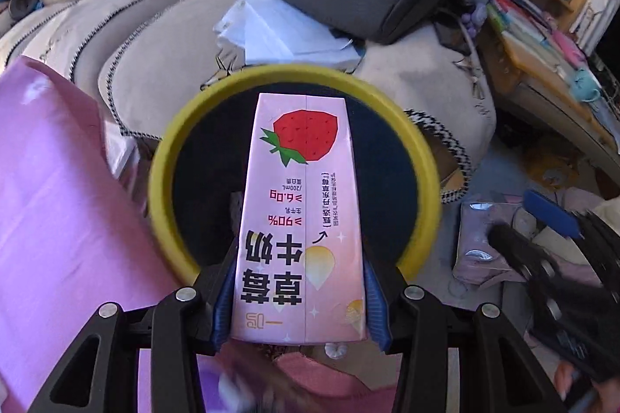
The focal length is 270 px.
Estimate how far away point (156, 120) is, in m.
0.569
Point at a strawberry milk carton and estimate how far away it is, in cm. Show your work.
Position in the image: (300, 222)
Edges: (241, 217), (360, 222)
Size in pixels = sqrt((360 - 241)^2 + (222 - 217)^2) = 119 px
Physical size: about 4.7 cm
Depth = focal length * physical size / size in pixels = 270 * 4.7 / 119 = 10.7 cm
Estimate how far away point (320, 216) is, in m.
0.106
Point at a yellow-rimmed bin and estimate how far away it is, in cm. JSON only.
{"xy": [423, 169], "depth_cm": 21.3}
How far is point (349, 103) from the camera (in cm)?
26.1
